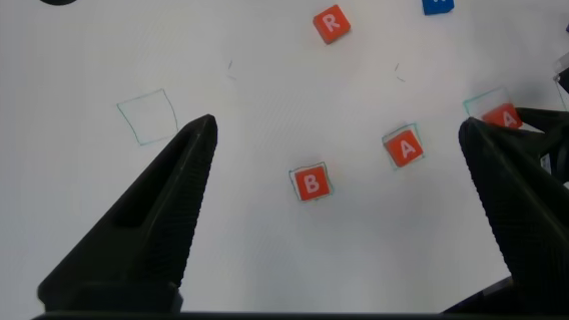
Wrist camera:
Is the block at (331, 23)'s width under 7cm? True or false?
true
